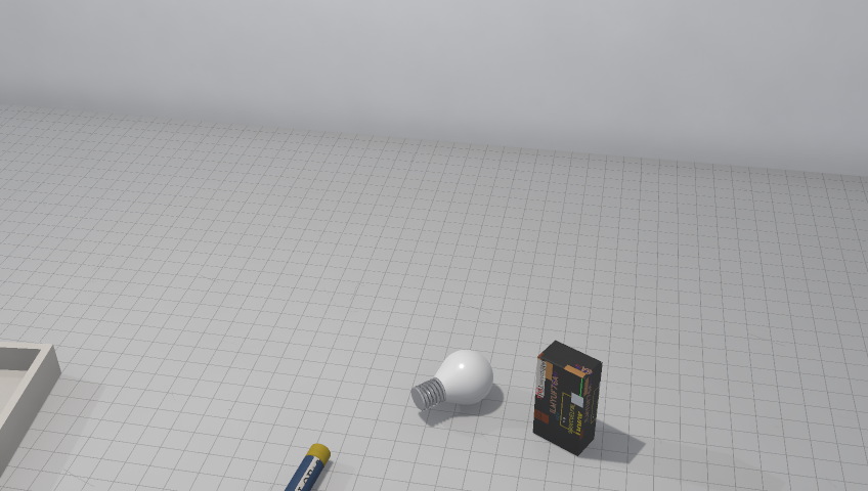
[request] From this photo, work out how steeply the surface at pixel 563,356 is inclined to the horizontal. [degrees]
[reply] 0
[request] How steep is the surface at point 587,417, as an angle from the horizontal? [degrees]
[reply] 90
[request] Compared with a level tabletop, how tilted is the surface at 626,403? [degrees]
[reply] 0
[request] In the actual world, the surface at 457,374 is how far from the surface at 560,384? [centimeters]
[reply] 7.4
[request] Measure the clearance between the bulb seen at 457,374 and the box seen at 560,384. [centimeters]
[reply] 3.7
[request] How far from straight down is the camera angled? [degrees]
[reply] 56
